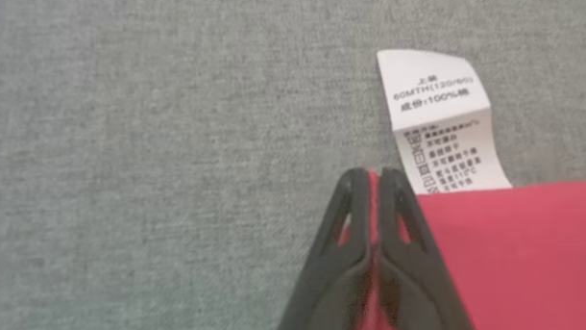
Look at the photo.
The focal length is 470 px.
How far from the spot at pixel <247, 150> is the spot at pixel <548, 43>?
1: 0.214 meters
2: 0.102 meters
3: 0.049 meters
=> 2
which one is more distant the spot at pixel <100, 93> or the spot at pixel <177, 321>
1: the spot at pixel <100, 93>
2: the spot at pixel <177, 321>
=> 1
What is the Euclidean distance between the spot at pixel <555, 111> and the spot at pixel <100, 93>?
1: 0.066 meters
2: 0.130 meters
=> 2
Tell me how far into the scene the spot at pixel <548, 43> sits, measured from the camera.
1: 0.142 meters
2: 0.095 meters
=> 1
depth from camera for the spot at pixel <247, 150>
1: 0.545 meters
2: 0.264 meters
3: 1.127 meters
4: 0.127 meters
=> 4
